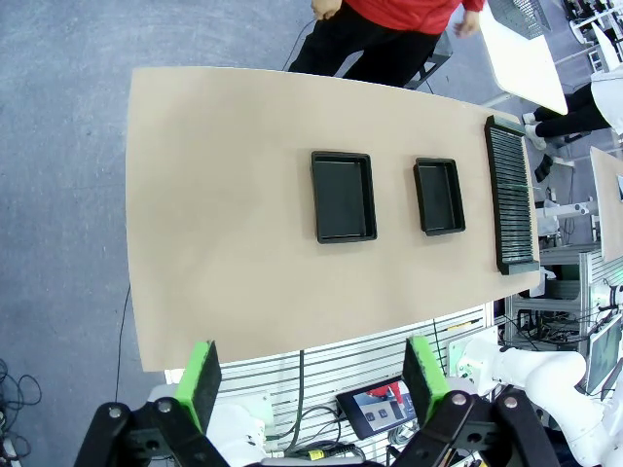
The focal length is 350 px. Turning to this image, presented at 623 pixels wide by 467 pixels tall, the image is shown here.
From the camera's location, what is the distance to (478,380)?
96.9 centimetres

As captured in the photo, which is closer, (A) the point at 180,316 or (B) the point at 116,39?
(A) the point at 180,316

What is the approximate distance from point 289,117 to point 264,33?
49.19 inches

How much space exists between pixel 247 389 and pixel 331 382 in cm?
22.4

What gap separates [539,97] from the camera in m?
1.136

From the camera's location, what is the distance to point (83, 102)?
126.5cm

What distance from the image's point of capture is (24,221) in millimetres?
1160

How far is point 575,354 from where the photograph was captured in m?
0.722

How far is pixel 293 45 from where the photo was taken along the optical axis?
1.688 m

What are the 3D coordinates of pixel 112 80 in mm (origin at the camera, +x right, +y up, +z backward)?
(-919, 729, -1318)

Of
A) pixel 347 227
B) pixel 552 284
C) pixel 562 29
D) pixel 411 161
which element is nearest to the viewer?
pixel 347 227

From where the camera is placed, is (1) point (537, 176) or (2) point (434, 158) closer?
(2) point (434, 158)

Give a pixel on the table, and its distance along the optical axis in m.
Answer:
[213, 194], 0.644 m

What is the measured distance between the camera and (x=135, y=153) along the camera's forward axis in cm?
58.8

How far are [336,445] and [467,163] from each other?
2.828 feet

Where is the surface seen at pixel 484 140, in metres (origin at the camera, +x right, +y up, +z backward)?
(0.525, 0.298, -0.953)

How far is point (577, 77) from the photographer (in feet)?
10.385

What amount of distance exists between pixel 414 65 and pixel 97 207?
4.591ft
